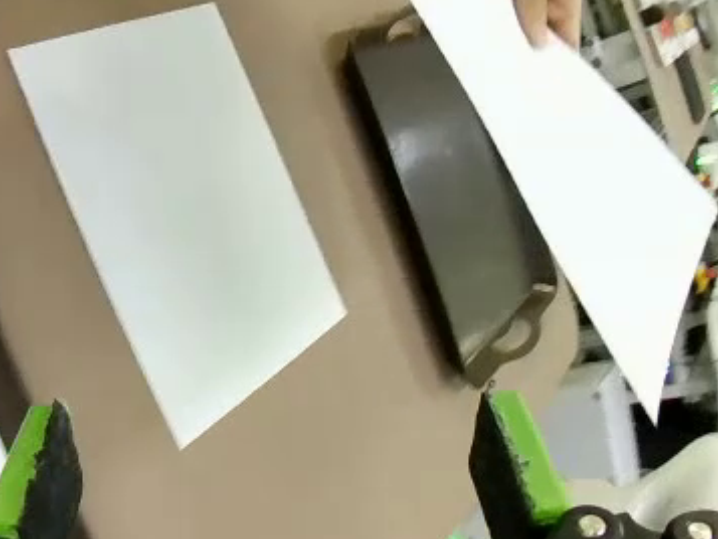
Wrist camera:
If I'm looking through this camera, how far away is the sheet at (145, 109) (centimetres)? Roughly 53.2 centimetres.
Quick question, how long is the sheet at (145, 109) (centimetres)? It comes to about 29.5 centimetres.
